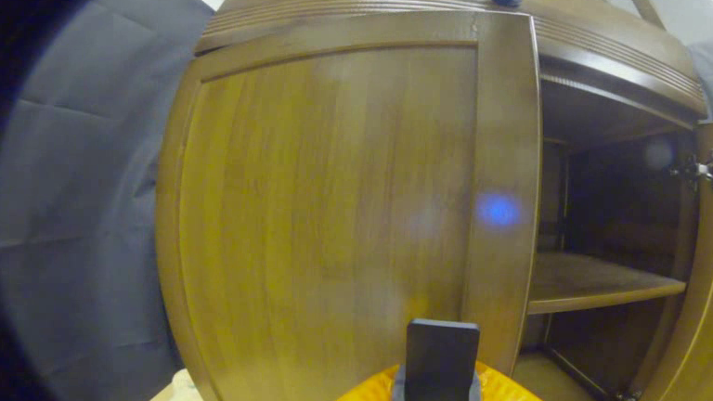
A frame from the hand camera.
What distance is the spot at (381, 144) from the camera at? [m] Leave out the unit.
0.165
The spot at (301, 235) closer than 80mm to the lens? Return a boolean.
false
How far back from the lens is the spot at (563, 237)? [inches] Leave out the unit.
20.1
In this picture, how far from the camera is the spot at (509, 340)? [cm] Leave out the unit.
13.4
